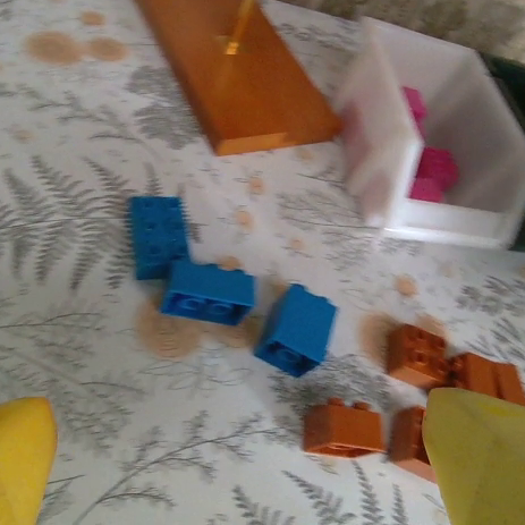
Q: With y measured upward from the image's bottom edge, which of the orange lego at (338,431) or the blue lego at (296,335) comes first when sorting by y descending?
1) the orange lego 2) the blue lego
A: 2
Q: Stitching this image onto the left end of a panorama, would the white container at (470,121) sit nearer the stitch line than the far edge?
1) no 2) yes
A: 2
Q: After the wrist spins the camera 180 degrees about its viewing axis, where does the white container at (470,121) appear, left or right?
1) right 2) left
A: 2
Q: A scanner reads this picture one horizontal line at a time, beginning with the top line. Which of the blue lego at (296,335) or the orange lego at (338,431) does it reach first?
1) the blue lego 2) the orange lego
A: 1
